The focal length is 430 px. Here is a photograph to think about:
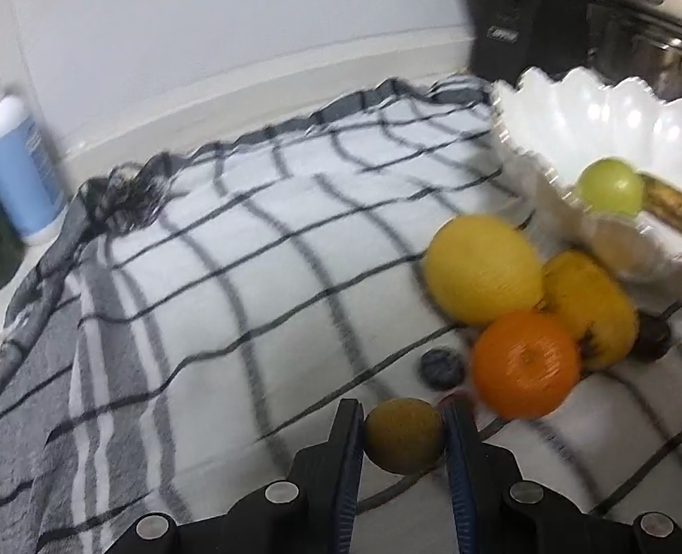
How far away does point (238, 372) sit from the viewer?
0.707 feet

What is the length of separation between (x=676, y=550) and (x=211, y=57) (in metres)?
0.48

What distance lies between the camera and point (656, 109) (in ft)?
1.03

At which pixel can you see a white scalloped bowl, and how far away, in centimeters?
[676,141], 30.8 centimeters

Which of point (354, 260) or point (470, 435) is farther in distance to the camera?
point (354, 260)

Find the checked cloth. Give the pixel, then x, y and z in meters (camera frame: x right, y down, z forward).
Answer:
(239, 274), at (-0.064, -0.002, 0.269)

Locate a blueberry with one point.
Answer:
(444,367)

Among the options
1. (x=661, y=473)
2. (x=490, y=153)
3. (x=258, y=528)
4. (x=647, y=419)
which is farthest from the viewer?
(x=490, y=153)

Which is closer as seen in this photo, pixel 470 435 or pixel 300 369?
pixel 470 435

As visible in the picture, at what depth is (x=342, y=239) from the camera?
0.926 feet

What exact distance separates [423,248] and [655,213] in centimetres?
18.3

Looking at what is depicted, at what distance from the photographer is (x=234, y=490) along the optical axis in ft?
0.56

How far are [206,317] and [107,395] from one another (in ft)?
0.24

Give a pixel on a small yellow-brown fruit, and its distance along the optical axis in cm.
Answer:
(403, 434), 10.5 cm

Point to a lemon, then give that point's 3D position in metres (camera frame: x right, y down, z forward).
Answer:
(484,269), at (0.065, -0.004, 0.191)

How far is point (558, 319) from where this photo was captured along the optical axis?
0.19 m

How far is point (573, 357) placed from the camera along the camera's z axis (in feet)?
0.54

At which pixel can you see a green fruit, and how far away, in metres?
[609, 184], 0.231 metres

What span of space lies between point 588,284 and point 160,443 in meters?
0.22

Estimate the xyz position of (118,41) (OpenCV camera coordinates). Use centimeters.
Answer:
(-22.0, -22.3, 33.1)

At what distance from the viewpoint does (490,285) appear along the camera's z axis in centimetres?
18.9

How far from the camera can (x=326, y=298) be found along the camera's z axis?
24.6cm

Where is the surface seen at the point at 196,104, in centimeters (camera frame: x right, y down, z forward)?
(-15.1, -17.4, 39.9)
